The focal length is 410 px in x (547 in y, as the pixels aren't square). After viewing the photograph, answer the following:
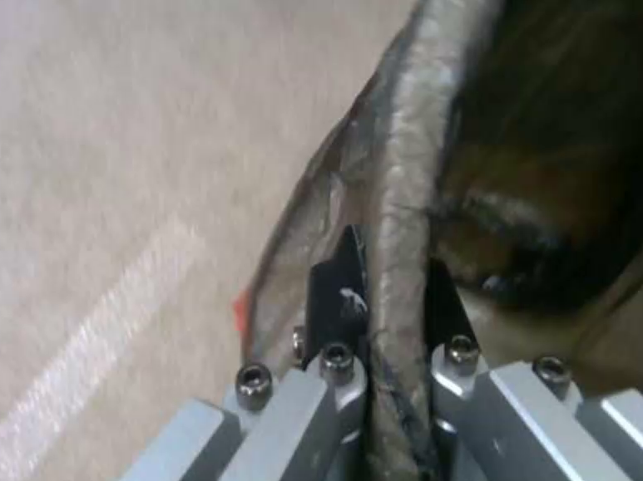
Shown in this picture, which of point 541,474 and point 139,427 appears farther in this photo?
point 139,427

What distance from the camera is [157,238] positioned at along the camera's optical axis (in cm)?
39.3

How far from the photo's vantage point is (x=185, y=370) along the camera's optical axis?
346mm

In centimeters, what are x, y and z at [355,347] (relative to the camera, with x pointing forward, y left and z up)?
(10.2, -0.9, -2.0)

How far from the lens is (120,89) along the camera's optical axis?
0.456 metres

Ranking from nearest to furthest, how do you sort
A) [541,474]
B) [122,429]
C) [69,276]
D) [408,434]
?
[541,474] → [408,434] → [122,429] → [69,276]

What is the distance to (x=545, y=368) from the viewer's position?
91 mm

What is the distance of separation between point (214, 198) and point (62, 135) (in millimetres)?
173

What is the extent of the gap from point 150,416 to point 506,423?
0.318 metres

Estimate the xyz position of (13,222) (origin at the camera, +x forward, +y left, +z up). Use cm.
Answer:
(38.7, 29.5, 1.3)

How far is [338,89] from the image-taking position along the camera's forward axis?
0.478 meters

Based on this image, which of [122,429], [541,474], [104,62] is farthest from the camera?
[104,62]

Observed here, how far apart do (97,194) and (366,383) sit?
39.2cm

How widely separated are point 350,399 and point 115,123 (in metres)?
0.432

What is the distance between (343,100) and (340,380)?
1.336ft

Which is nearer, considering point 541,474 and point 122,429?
point 541,474

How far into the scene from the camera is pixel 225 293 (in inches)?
14.76

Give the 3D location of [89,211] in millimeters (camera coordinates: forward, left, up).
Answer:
(397, 227, 21)

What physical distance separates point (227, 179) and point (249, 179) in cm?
2.2

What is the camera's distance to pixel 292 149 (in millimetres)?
444

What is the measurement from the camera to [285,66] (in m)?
0.485

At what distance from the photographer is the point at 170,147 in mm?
432

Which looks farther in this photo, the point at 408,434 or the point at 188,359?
the point at 188,359
